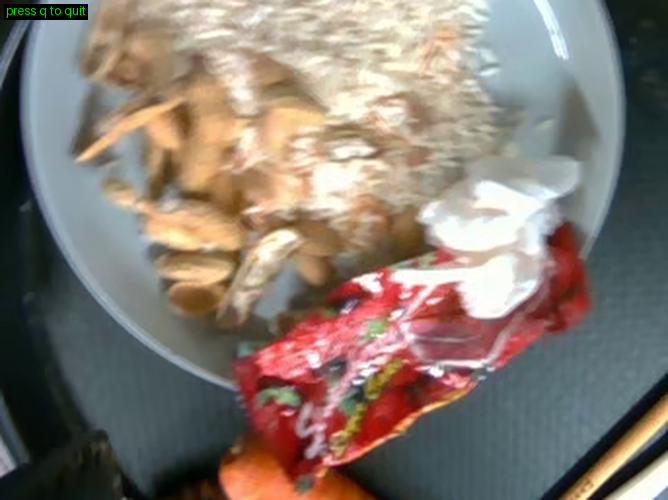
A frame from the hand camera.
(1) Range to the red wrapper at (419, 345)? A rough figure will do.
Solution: It's roughly 21 cm from the lens.
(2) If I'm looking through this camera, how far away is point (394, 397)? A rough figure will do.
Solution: Around 22 cm.
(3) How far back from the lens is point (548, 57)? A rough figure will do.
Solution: It's about 21 cm away.
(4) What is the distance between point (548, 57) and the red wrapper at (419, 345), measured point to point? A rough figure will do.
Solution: The distance is about 11 cm.
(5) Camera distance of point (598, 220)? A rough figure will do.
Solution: Maybe 21 cm.
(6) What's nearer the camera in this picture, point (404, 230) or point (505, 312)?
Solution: It looks like point (505, 312) is nearer.
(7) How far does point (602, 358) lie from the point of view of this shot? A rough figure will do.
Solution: Looks like 25 cm.
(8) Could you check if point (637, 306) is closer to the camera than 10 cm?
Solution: no
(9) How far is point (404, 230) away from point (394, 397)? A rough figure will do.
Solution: 6 cm
